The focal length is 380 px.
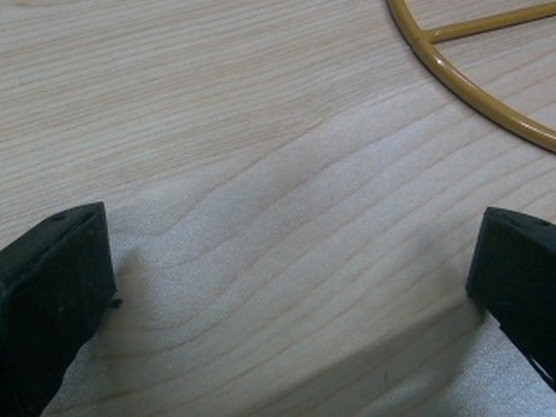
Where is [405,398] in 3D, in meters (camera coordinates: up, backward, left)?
(-0.056, -0.112, -0.037)

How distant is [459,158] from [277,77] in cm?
7.8

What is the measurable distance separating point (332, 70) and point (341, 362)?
0.114 metres

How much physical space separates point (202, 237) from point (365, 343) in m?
0.061

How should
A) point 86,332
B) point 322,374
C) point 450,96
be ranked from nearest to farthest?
point 86,332, point 322,374, point 450,96

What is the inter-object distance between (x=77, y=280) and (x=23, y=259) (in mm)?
14

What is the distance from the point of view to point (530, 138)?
0.151 meters

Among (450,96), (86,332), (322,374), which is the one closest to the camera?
(86,332)

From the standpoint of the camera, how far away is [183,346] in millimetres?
111

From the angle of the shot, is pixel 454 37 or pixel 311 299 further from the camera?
pixel 454 37

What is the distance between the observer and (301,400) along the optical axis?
0.357 ft

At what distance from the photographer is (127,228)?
0.123 meters

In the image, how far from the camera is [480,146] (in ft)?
0.492

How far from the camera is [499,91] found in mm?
162

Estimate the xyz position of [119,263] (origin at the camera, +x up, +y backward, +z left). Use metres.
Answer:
(-0.018, -0.119, 0.052)

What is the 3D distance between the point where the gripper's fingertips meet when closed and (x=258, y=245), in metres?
0.017

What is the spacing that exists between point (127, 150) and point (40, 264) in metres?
0.080

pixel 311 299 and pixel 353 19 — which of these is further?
pixel 353 19

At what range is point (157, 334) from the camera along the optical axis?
111 millimetres

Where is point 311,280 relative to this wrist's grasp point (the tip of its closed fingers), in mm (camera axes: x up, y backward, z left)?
(-17, -9, -7)

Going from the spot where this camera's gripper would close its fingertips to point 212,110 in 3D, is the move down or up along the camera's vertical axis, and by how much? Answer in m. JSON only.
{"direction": "up", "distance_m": 0.045}

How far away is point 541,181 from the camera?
14.6 cm

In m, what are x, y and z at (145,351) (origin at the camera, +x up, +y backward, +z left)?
(-0.043, -0.109, 0.040)

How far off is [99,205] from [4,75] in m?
0.105

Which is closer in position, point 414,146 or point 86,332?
point 86,332

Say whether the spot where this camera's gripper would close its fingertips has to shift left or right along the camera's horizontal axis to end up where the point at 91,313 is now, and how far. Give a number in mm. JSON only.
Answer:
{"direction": "left", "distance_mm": 44}

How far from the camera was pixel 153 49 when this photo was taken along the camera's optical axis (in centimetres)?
15.6
